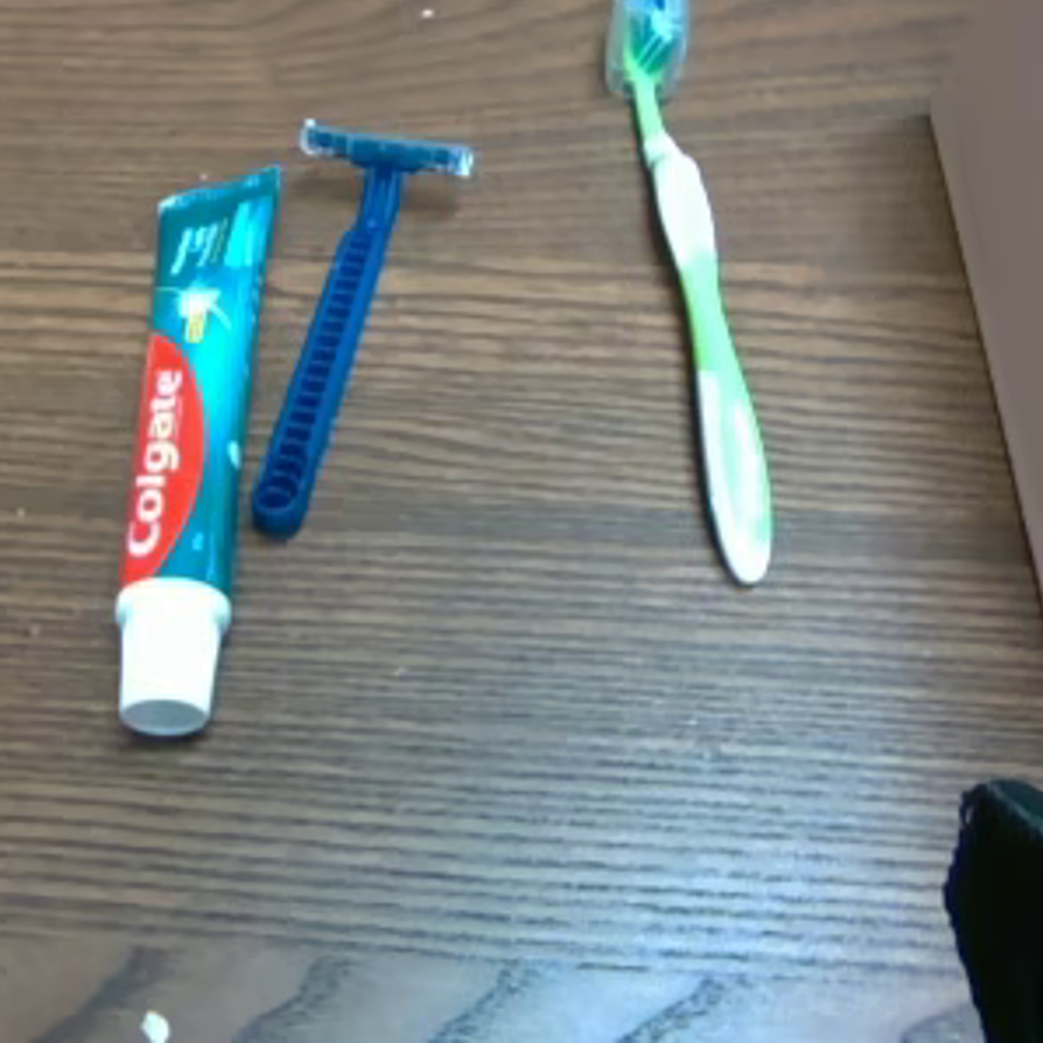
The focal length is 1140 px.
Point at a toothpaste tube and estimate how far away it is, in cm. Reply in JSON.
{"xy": [215, 222], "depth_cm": 26.8}
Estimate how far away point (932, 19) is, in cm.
34.2
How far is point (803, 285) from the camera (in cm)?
27.6
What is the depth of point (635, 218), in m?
0.290
